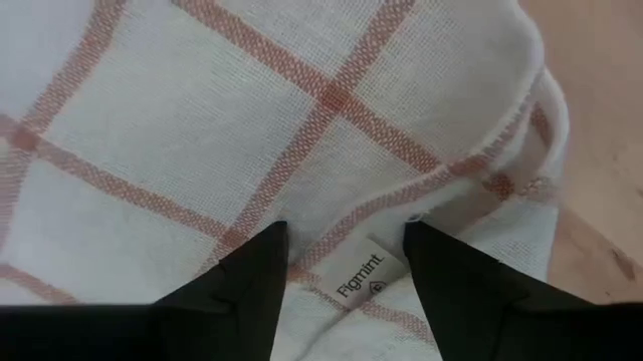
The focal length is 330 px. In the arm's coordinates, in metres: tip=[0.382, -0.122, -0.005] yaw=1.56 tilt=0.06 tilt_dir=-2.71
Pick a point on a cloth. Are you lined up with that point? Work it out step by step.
Cloth: at (211, 118)
Going straight down, the gripper lands at: (351, 237)
Offset right in the image ≈ -0.043 m
Offset up in the image ≈ 0.040 m
Image right, in the arm's axes = (cos(yaw), sin(yaw)) = (cos(1.56), sin(1.56)) = (0.011, 1.000)
Image up, in the arm's axes = (-sin(yaw), cos(yaw)) = (-1.000, 0.011)
Move = offset right · image right + offset up · image up = -0.043 · (0.011, 1.000) + 0.040 · (-1.000, 0.011) = (-0.040, -0.043) m
Goal = tip + move = (0.382, -0.122) + (-0.040, -0.043) = (0.342, -0.165) m
Length of the move = √((-0.040)² + (-0.043)²) = 0.059 m
Lined up (within 0.02 m)? 0.059 ≥ 0.02, so no
